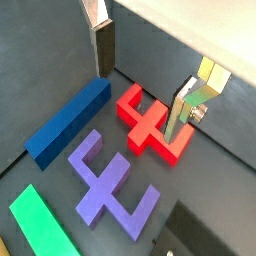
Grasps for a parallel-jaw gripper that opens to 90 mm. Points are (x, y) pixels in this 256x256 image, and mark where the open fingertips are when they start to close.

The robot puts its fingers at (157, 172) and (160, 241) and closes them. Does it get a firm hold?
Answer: No

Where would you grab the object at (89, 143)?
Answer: [[105, 161], [129, 194]]

